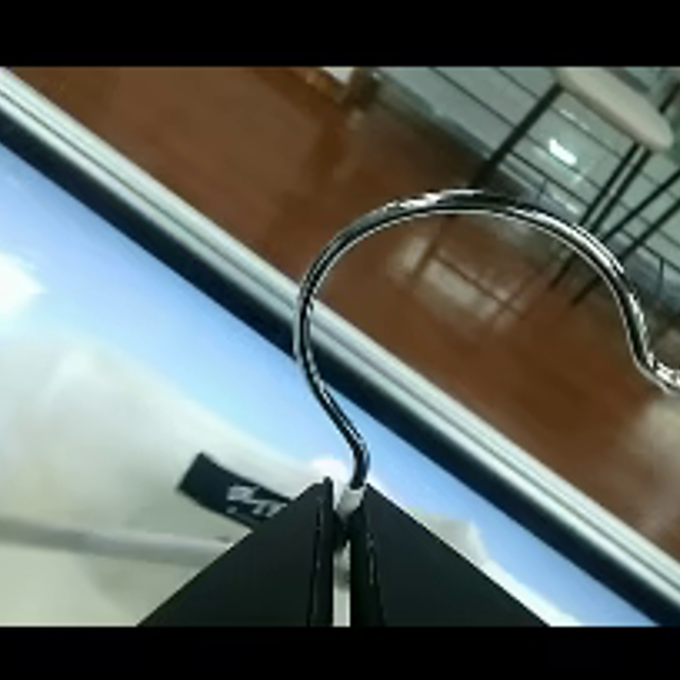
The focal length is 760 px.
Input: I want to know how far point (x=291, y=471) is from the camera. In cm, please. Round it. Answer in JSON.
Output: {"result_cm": 72}
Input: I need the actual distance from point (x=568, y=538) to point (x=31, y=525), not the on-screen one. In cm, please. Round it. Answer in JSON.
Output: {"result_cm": 60}
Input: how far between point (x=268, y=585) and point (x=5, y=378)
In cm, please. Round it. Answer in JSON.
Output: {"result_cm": 58}
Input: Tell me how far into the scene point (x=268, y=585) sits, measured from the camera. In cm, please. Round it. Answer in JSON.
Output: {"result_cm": 11}
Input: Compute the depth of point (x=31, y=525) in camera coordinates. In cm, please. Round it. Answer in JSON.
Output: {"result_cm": 55}
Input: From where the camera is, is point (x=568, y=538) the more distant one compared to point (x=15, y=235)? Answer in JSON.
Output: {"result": true}
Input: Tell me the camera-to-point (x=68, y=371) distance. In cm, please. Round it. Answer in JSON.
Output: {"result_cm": 66}
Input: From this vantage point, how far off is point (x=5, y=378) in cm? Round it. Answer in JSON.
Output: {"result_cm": 62}
